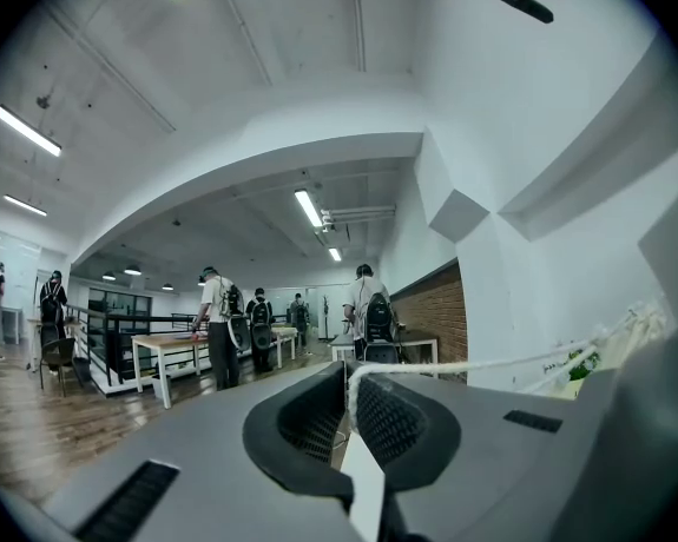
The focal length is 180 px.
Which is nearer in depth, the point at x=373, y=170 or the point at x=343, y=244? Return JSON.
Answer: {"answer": "point at x=373, y=170"}
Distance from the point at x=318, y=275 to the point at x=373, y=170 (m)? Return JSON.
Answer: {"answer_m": 3.31}
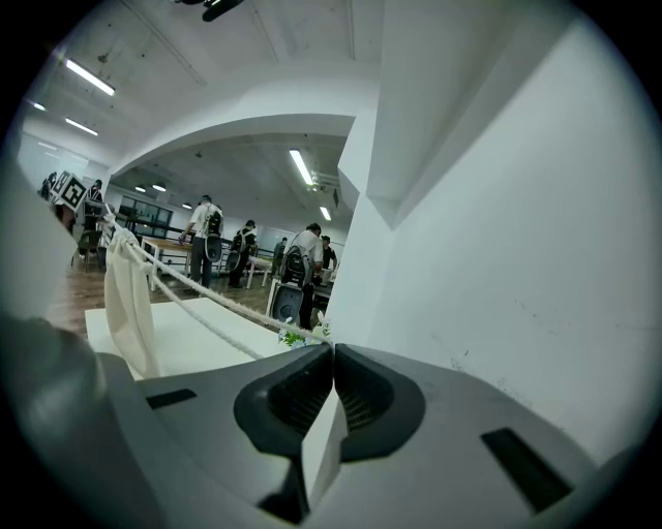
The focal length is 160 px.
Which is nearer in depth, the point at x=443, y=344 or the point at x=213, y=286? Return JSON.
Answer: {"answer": "point at x=443, y=344"}
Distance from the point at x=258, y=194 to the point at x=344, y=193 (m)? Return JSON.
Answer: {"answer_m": 5.47}
